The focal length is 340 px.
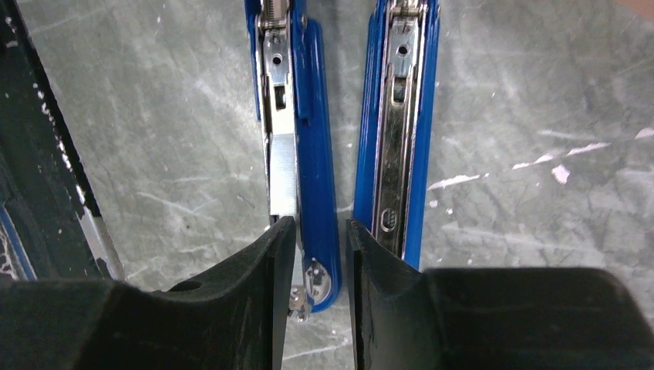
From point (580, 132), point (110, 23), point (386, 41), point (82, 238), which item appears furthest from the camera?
point (82, 238)

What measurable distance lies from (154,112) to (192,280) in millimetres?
141

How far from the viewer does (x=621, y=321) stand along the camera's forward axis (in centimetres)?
3.1

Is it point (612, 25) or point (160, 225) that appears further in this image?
point (160, 225)

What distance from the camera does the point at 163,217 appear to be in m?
0.20

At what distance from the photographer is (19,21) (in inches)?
7.48

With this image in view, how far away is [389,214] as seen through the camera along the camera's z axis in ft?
0.48

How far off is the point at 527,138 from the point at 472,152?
0.03 meters

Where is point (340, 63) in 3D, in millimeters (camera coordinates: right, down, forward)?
(4, -59, 165)

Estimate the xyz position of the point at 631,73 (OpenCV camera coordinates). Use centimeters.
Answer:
(13.1, -4.8, 14.5)

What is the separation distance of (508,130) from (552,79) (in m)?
0.03

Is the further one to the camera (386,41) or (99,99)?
(99,99)

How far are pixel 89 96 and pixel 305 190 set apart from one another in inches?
5.56

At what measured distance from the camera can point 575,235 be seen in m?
0.16

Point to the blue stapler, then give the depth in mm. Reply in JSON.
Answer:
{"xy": [316, 154], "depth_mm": 166}

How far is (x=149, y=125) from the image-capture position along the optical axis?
18.9 cm

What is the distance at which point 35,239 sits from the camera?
216mm

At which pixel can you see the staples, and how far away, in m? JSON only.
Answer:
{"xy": [282, 177], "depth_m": 0.150}

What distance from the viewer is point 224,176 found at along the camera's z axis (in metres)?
0.19
